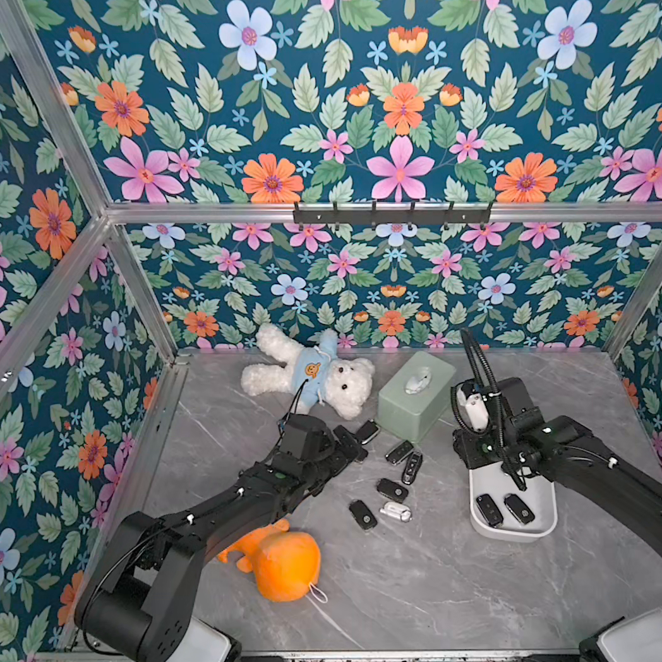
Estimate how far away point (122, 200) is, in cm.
93.9
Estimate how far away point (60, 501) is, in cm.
85.5
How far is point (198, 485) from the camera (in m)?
0.987
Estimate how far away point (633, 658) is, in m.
0.597
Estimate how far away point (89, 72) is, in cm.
77.0
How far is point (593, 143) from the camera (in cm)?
85.7
